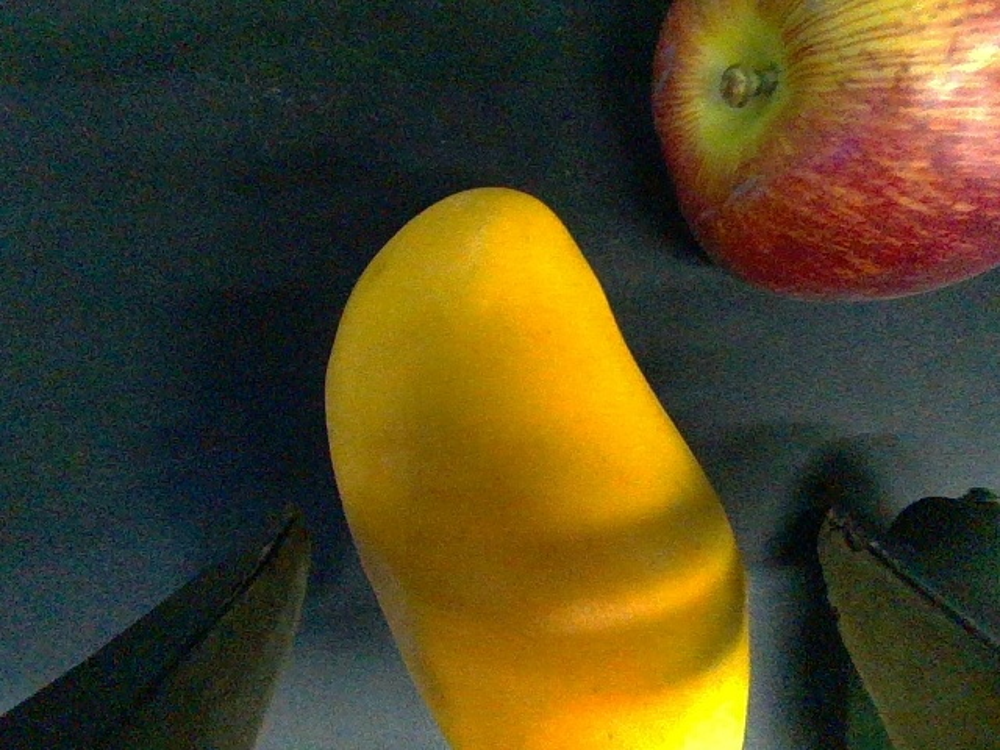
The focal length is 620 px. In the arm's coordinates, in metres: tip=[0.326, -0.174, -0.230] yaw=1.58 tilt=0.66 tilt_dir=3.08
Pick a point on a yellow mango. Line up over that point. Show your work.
Yellow mango: at (532, 500)
Spot straight below the gripper: (549, 522)
Offset right in the picture ≈ -0.005 m
Offset up in the picture ≈ 0.004 m
Picture right, in the arm's axes = (cos(yaw), sin(yaw)) = (cos(1.58), sin(1.58)) = (-0.009, 1.000)
Picture up, in the arm's axes = (-sin(yaw), cos(yaw)) = (-1.000, -0.009)
Move = offset right × picture right + offset up × picture up = -0.005 × (-0.009, 1.000) + 0.004 × (-1.000, -0.009) = (-0.004, -0.005) m
Goal = tip + move = (0.326, -0.174) + (-0.004, -0.005) = (0.322, -0.179) m
Length of the move = √((-0.004)² + (-0.005)²) = 0.006 m
Already lined up (within 0.02 m)? 0.006 < 0.02, so yes
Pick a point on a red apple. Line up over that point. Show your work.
Red apple: at (844, 141)
Spot straight below the gripper: (549, 522)
Offset right in the picture ≈ 0.036 m
Offset up in the picture ≈ 0.053 m
Picture right, in the arm's axes = (cos(yaw), sin(yaw)) = (cos(1.58), sin(1.58)) = (-0.009, 1.000)
Picture up, in the arm's axes = (-sin(yaw), cos(yaw)) = (-1.000, -0.009)
Move = offset right × picture right + offset up × picture up = 0.036 × (-0.009, 1.000) + 0.053 × (-1.000, -0.009) = (-0.053, 0.036) m
Goal = tip + move = (0.326, -0.174) + (-0.053, 0.036) = (0.273, -0.138) m
Length of the move = √((-0.053)² + 0.036²) = 0.064 m
Already lined up (within 0.02 m)? 0.064 ≥ 0.02, so no
